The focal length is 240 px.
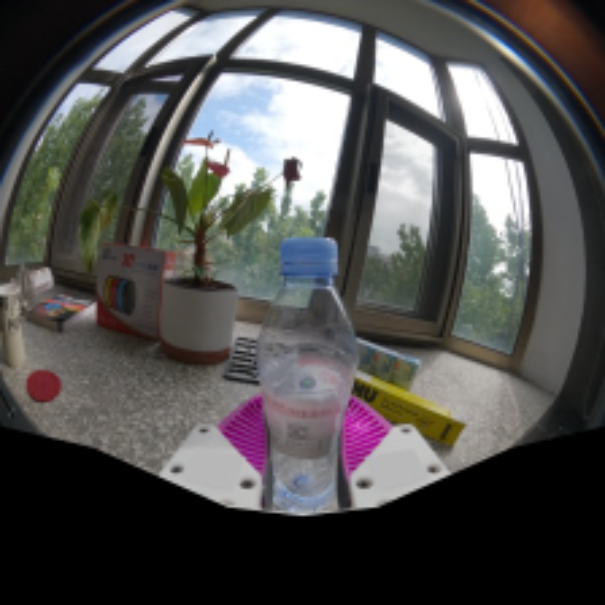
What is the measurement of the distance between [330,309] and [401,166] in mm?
1008

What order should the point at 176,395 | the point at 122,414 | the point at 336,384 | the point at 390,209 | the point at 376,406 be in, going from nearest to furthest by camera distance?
the point at 336,384 < the point at 122,414 < the point at 176,395 < the point at 376,406 < the point at 390,209

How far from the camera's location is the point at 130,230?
614mm

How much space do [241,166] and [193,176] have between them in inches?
7.33

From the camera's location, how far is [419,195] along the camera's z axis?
2.819 feet

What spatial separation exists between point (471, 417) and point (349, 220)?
2.258 feet

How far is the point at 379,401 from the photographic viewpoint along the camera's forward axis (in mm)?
365

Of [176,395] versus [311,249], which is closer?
[311,249]

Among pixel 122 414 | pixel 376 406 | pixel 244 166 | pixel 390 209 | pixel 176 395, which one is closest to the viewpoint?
pixel 122 414

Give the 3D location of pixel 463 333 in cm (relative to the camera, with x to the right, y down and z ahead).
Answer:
(76.7, 15.2, 93.2)

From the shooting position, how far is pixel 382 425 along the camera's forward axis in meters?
0.098

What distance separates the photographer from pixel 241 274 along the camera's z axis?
0.817m

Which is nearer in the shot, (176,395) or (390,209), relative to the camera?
(176,395)

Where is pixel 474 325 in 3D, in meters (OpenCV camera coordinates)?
(0.805, 0.112, 0.891)

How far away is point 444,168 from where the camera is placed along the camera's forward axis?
854 millimetres

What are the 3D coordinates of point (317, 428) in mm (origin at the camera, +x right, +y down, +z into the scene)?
(7, 57, 96)

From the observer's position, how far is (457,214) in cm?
83.5

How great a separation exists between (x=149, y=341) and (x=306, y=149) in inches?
32.73

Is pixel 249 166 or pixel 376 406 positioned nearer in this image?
pixel 376 406

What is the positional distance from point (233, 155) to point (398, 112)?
75.2cm

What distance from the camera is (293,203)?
0.805 m

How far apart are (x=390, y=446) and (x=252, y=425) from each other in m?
0.064

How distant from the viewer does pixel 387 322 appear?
0.840 metres
